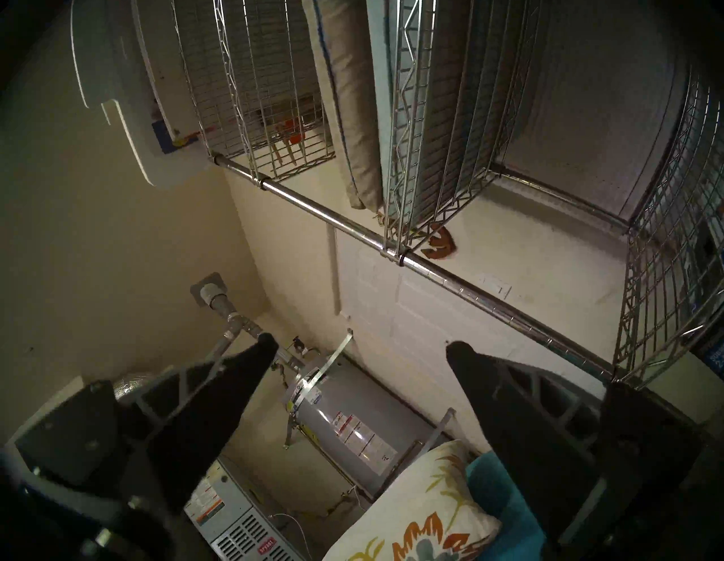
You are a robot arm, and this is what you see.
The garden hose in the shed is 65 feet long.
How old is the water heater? Can't tell from the photo.
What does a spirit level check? It checks whether a surface is perfectly horizontal or vertical.
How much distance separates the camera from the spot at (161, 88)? 54.2 cm
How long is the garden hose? The garden hose is 65 feet long.
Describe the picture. A gripper's two black fingers reach into a utility space with a grey water heater, a floral pillow and a wire shelf holding items.
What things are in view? Water heater, wire shelf, floral pillow, teal fabric, pipes, gripper fingers.
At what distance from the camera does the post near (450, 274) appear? 40.0 cm
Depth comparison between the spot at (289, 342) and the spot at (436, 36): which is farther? the spot at (289, 342)
